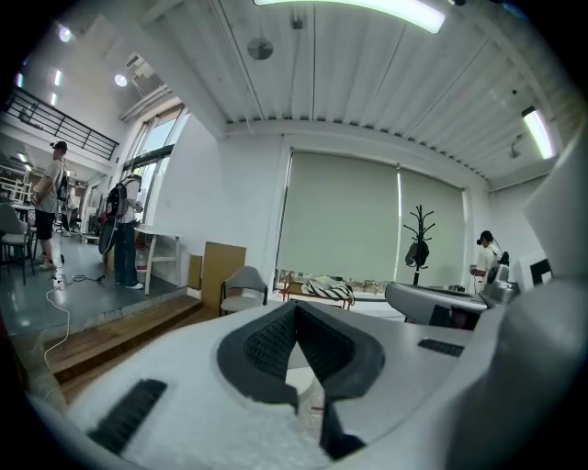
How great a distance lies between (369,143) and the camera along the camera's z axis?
5.628 ft

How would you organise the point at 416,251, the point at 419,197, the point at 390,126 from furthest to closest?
the point at 419,197 > the point at 390,126 > the point at 416,251

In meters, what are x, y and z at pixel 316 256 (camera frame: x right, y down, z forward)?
(0.307, 0.284, 1.857)

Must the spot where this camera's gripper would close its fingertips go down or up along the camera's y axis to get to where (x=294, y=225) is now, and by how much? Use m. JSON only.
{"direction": "up", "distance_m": 0.198}

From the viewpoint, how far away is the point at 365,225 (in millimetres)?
1821

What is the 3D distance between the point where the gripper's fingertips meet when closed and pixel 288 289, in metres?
1.36

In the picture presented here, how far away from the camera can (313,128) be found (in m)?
1.68

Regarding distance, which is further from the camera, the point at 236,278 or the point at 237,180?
the point at 237,180

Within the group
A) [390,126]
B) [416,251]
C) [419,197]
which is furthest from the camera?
[419,197]

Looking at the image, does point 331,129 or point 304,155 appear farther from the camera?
point 304,155

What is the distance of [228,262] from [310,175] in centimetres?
167.4

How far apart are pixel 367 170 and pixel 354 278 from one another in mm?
1630

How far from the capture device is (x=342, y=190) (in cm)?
187.9

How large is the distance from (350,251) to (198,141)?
3.18 meters

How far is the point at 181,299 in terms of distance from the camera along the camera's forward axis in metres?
1.43

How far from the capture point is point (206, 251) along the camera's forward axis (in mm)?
1736

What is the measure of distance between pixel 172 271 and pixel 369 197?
309.8 cm

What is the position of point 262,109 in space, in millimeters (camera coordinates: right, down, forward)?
(-451, -1805, 1549)

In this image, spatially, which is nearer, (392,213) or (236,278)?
(236,278)

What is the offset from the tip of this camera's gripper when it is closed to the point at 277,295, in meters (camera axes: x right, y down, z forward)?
(-0.234, 0.743, 1.655)

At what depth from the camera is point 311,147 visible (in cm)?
184.8

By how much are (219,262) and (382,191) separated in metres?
2.55

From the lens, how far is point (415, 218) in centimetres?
174.3

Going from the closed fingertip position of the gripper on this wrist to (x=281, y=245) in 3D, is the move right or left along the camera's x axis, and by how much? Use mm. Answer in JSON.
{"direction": "left", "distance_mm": 179}

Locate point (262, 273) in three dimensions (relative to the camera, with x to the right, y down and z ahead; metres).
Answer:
(-0.399, 0.473, 1.696)

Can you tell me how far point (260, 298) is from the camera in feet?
5.45

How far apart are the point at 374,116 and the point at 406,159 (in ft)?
2.85
